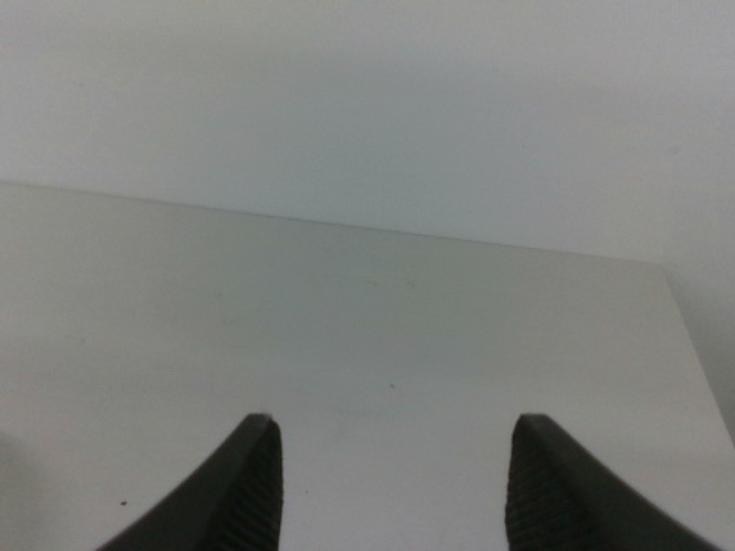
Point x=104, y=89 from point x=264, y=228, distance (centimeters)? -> The direct distance between point x=104, y=89 and point x=264, y=228 works out to 19 centimeters.
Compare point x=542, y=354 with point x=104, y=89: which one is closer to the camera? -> Of point x=104, y=89 and point x=542, y=354, the one nearer the lens is point x=542, y=354.
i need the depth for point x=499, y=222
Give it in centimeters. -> The estimated depth of point x=499, y=222 from the camera is 64 centimeters.
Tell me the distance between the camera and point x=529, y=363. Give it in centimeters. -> The distance between the lens and point x=529, y=363 is 51 centimeters.
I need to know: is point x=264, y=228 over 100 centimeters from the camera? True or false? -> false
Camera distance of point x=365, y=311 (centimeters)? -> The picture puts point x=365, y=311 at a depth of 55 centimeters.
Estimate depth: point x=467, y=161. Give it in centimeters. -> The camera is separated from point x=467, y=161 by 62 centimeters.
